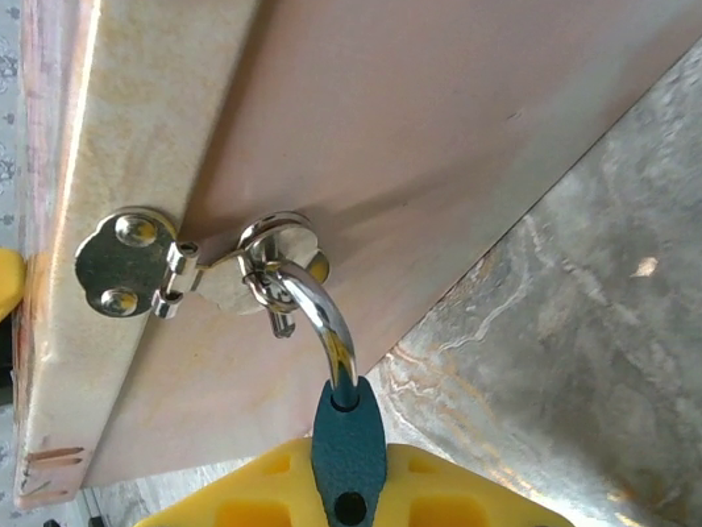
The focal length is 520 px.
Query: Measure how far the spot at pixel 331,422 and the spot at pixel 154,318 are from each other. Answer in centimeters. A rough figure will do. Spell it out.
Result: three centimetres
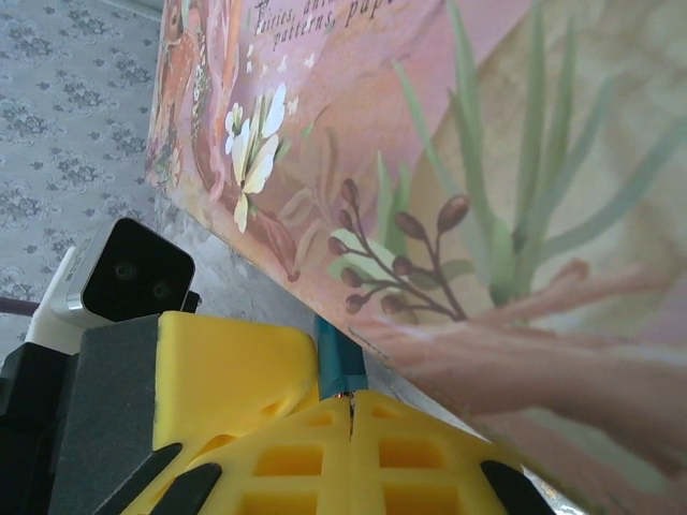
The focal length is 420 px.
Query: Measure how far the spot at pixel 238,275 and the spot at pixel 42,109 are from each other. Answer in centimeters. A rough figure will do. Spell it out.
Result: forty-nine centimetres
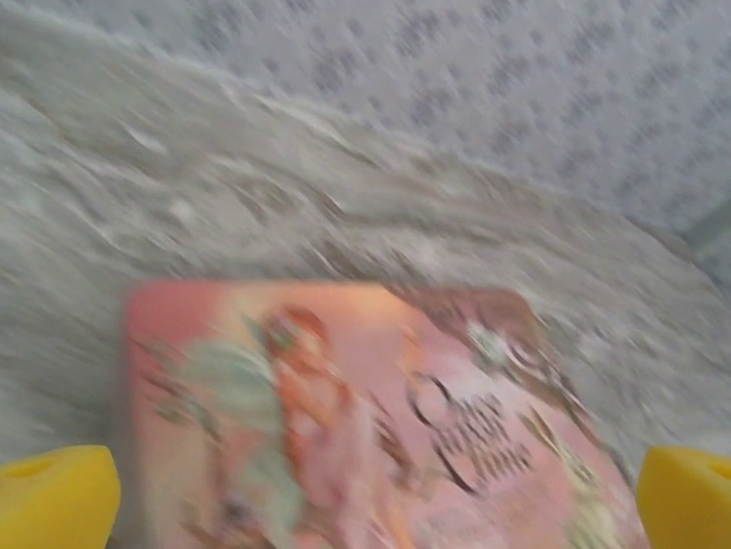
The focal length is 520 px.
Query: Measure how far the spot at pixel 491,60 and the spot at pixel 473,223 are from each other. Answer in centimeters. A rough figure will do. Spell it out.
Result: seventeen centimetres
